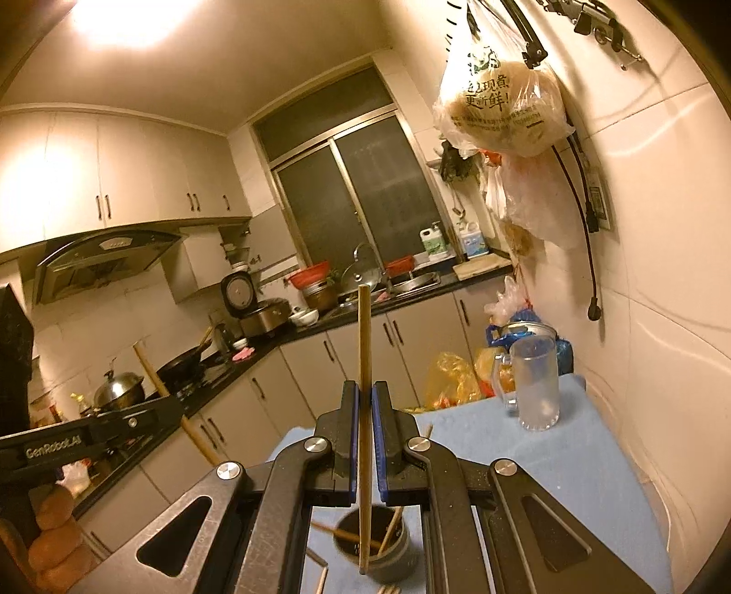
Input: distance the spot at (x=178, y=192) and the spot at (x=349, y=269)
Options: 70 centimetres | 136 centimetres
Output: 136 centimetres
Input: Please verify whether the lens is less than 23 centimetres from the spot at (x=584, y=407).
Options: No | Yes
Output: No
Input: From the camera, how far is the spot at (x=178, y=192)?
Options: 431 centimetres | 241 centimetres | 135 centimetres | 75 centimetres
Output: 135 centimetres
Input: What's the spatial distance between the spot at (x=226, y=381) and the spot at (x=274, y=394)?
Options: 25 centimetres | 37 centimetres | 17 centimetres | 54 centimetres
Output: 37 centimetres
